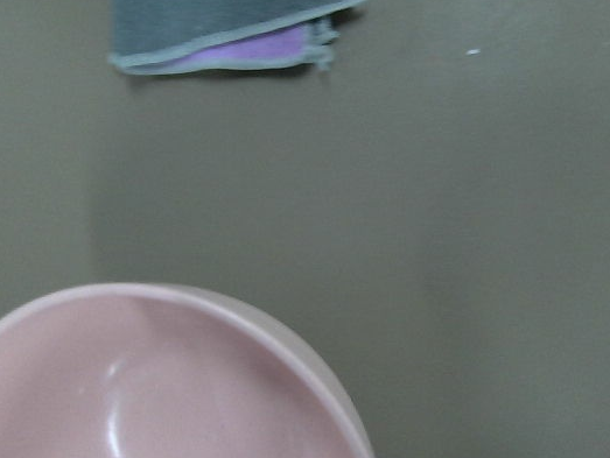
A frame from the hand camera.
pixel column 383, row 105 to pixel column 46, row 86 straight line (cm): 19.5
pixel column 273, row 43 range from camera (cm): 28.2
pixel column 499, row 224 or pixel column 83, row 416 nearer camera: pixel column 83, row 416
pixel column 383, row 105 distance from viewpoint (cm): 27.4
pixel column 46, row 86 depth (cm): 31.8
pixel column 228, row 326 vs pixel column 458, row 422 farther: pixel column 458, row 422
